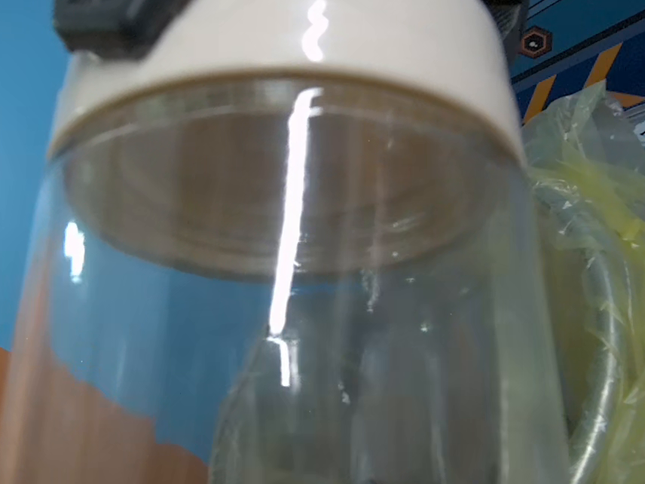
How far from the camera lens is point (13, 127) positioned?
47.8 centimetres

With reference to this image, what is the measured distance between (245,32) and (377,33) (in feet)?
0.05

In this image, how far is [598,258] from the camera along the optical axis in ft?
0.72

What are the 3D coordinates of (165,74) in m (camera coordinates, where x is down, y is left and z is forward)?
(-0.018, 0.018, 0.057)

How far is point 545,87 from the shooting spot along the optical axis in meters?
0.76

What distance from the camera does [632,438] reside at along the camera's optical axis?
176 millimetres

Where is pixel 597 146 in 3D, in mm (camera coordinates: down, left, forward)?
(-45, -137, 269)

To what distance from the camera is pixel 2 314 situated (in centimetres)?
44.0

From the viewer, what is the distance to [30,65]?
0.50 metres

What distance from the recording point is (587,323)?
0.21m

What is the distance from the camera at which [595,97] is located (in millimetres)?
282

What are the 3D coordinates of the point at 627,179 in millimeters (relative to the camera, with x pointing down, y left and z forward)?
(-28, -142, 252)

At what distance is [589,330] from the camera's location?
20.9 centimetres
